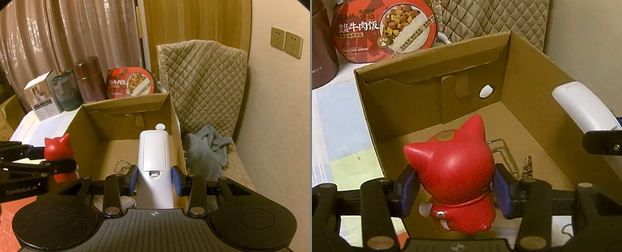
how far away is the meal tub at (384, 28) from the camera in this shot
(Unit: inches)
17.6 in.
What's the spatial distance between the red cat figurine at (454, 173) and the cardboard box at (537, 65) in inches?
8.9 in.
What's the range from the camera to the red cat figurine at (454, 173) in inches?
5.1 in.
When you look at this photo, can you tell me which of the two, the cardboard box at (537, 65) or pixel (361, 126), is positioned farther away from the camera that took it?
Pixel (361, 126).
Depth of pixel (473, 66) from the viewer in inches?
13.1 in.
